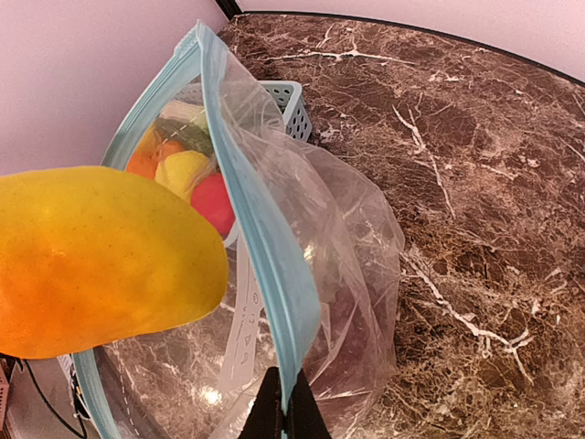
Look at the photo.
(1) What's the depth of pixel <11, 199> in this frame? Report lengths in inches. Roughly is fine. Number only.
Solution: 2
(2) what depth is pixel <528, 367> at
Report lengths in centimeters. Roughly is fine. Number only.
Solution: 22
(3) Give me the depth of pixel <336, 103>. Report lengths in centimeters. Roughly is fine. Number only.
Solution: 41
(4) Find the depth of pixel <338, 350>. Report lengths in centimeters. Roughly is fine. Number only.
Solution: 28
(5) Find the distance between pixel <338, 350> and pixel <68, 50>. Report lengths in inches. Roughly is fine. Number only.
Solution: 26
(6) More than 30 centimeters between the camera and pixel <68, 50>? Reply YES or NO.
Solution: YES.
